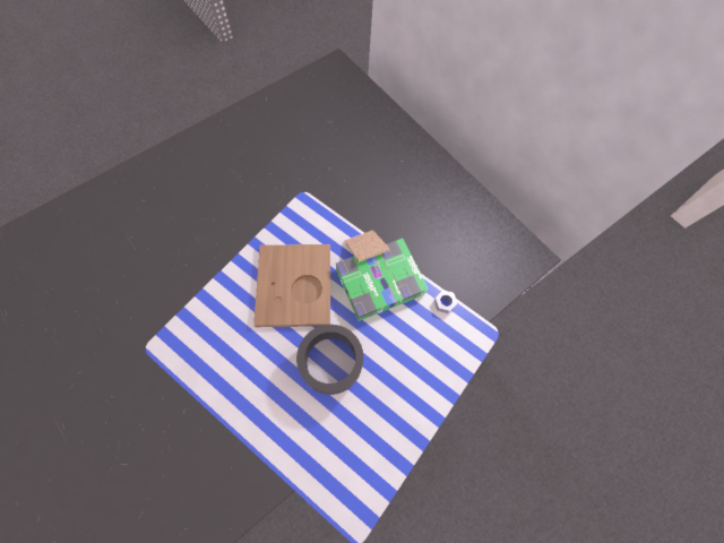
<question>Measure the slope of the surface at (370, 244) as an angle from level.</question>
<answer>~35 degrees</answer>
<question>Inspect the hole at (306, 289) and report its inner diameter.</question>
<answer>~2.0 inches</answer>
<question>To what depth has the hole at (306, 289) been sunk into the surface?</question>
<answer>~0.4 inches</answer>
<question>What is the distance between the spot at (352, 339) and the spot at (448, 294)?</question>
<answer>~7.3 inches</answer>
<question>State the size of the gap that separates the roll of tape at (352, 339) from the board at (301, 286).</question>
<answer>~0.4 inches</answer>
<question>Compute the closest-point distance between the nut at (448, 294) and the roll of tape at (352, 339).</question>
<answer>~5.8 inches</answer>
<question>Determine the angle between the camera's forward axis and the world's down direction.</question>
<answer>~22 degrees</answer>
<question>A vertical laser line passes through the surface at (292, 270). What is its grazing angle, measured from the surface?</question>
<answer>~90 degrees</answer>
